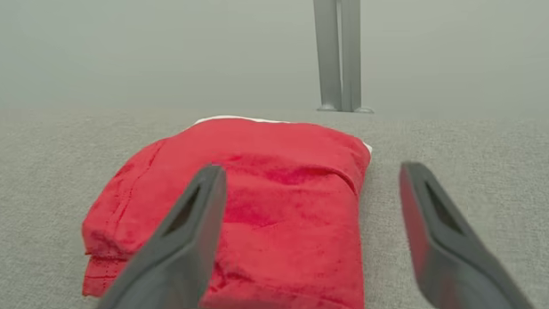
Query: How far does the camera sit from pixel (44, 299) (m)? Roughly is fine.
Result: 0.28 meters.
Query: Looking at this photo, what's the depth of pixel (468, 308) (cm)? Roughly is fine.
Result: 7 centimeters.
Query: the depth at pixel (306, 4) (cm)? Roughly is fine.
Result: 73 centimeters.
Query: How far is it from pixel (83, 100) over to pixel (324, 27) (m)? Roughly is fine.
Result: 0.58 meters.
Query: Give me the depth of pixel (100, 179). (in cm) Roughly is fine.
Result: 39 centimeters.
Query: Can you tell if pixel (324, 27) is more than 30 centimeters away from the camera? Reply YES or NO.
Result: YES.
